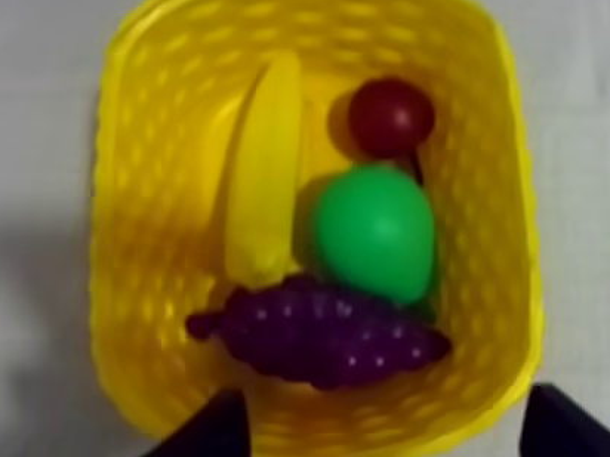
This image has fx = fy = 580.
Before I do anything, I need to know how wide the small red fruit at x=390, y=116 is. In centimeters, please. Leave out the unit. 4.7
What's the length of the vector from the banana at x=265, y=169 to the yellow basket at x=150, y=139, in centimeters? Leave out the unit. 6.6
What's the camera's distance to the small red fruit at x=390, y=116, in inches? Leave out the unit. 12.0
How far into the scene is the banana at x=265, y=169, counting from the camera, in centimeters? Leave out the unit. 30.4
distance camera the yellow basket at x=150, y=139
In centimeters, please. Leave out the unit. 26.5
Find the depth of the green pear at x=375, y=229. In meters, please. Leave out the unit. 0.278
